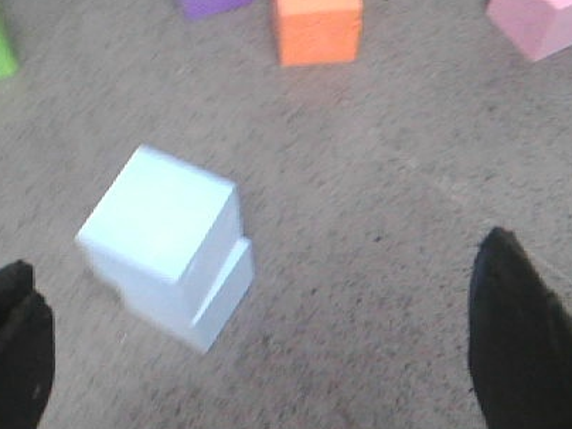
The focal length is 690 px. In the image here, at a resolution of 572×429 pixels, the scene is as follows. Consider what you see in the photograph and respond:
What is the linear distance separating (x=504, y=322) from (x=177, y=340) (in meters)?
0.361

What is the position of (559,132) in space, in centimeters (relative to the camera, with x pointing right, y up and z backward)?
(20.3, 6.1, -51.7)

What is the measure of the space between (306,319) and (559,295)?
6.49 inches

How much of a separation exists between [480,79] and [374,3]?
0.112 m

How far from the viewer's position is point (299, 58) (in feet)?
1.768

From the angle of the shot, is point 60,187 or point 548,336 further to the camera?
point 60,187

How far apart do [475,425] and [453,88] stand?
249 millimetres

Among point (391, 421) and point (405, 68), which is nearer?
point (391, 421)

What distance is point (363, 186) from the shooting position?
49.6 centimetres

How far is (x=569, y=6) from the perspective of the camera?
49.7 centimetres

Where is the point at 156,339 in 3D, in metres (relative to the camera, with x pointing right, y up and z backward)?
(-0.082, -0.078, -0.443)

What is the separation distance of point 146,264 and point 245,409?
0.133 m

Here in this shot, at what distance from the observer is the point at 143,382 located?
43.1 cm

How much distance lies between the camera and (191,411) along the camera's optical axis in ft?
1.391

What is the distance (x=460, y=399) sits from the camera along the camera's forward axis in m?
0.429

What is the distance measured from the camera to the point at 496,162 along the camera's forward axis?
0.505 m

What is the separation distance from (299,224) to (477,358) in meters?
0.373

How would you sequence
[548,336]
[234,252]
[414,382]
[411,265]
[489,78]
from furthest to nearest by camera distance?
1. [489,78]
2. [411,265]
3. [414,382]
4. [234,252]
5. [548,336]

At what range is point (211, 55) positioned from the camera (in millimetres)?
549

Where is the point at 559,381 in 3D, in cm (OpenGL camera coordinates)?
(3.3, -2.0, -8.7)

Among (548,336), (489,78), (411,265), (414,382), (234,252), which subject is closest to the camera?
(548,336)

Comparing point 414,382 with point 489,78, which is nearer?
point 414,382

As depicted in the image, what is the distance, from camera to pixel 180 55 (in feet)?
1.803
